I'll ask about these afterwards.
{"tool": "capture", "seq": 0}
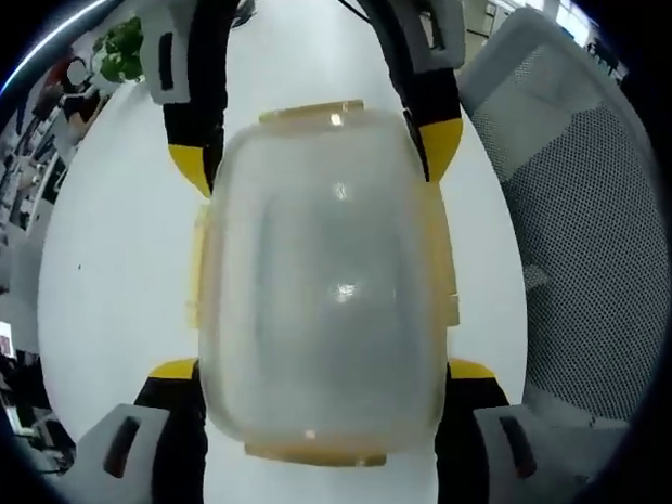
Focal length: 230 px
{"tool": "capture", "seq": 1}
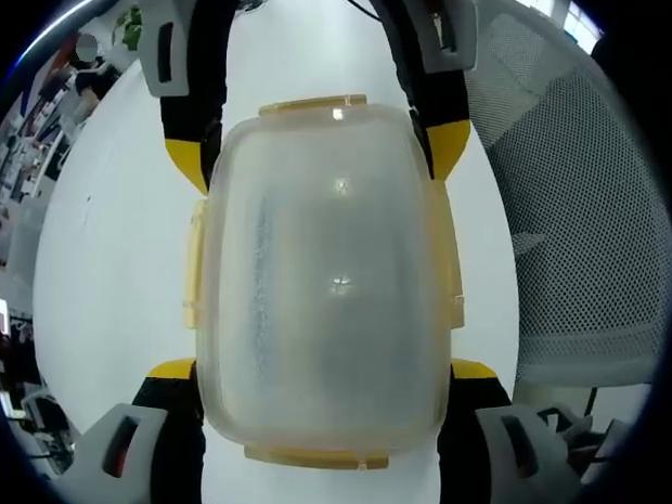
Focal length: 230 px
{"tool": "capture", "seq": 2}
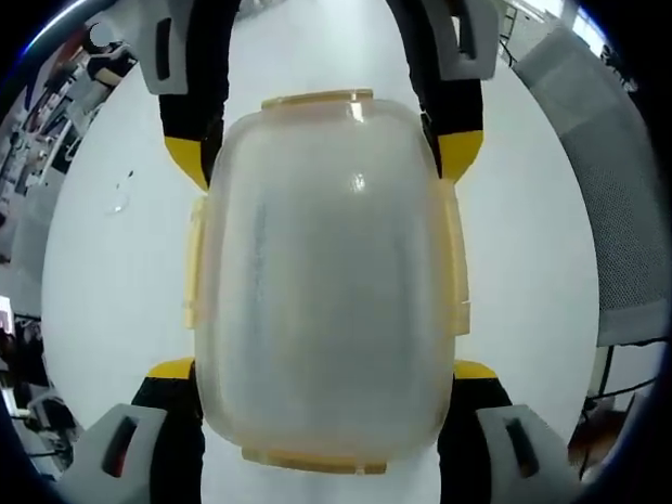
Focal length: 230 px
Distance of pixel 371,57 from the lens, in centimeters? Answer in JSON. {"value_cm": 20.9}
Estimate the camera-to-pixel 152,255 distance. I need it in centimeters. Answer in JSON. {"value_cm": 17.9}
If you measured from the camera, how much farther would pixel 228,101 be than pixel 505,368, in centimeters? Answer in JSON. {"value_cm": 9.4}
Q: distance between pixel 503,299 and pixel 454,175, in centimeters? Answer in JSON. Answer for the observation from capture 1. {"value_cm": 11.0}
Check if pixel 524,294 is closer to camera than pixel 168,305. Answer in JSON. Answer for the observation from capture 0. {"value": true}
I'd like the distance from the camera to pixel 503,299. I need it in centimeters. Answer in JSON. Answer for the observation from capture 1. {"value_cm": 14.3}
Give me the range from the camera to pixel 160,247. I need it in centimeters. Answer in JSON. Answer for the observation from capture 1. {"value_cm": 18.2}
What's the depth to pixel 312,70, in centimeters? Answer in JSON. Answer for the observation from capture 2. {"value_cm": 21.2}
